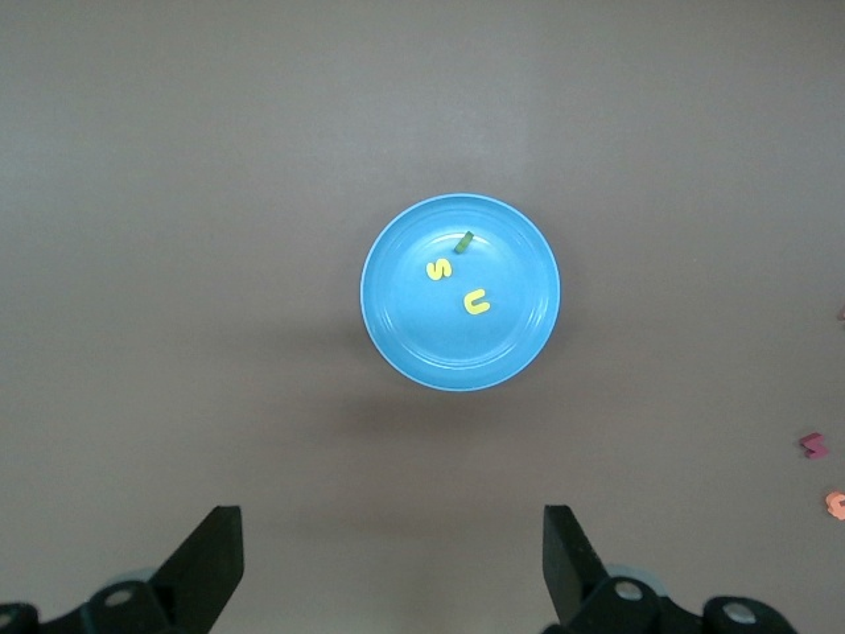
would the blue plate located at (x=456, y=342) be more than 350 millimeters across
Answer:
No
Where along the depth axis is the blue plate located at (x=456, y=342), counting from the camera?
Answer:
Around 21.0 inches
